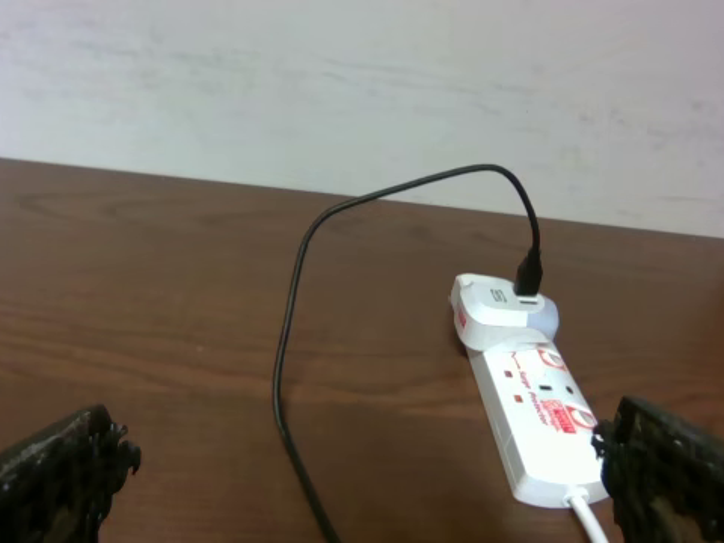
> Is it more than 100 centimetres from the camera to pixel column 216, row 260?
Nope
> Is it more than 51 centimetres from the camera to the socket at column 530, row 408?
Nope
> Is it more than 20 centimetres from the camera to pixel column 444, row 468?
Yep
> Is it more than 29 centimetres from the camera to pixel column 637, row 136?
Yep
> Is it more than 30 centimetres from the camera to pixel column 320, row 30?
Yep
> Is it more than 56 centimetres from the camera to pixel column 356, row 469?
Nope
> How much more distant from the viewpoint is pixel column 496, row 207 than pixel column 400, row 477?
My estimate is 35.7 centimetres.
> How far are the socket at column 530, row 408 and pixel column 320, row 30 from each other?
They're about 43.1 centimetres apart.
